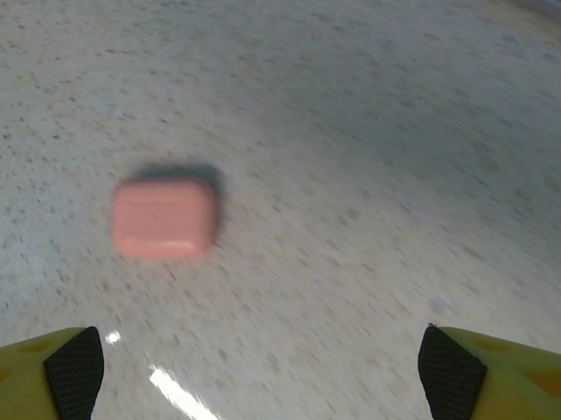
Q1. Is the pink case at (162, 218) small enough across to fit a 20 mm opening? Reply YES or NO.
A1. NO

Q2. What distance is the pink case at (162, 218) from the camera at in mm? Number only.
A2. 202

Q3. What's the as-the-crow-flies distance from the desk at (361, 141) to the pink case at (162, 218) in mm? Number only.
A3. 115

